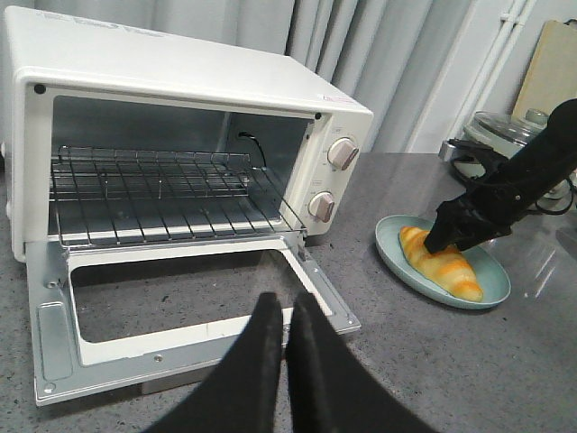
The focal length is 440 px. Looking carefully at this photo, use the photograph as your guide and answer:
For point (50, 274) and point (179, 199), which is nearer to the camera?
point (50, 274)

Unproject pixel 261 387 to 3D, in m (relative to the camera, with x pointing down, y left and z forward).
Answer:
(0.030, 0.004, 0.071)

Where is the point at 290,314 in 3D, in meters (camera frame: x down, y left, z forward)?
(0.026, 0.000, 0.098)

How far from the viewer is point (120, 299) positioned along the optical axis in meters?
0.431

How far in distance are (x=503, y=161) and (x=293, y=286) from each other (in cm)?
30.0

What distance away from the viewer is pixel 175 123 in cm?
61.3

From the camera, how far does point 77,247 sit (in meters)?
0.418

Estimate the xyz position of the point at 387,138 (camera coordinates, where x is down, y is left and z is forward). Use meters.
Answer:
(-0.144, -0.237, 1.072)

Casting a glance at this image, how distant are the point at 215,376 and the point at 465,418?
441mm

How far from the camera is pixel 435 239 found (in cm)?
60.9

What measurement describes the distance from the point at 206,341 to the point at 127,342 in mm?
62

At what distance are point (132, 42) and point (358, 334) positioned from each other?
0.394 meters

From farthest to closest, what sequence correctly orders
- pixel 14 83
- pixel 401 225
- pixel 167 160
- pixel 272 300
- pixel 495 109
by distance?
1. pixel 495 109
2. pixel 401 225
3. pixel 167 160
4. pixel 14 83
5. pixel 272 300

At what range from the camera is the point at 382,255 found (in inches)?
24.09

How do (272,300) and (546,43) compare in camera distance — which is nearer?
(272,300)

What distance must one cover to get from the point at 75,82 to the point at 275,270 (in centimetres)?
30.3

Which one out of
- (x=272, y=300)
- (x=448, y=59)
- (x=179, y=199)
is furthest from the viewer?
(x=448, y=59)

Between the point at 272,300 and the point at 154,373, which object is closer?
the point at 272,300

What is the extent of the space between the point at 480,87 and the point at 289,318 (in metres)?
0.909

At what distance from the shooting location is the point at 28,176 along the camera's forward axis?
0.368 m

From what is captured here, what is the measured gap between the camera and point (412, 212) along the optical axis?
0.800 metres

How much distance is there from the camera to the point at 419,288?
1.865 ft

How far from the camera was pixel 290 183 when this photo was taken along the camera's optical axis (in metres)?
0.539
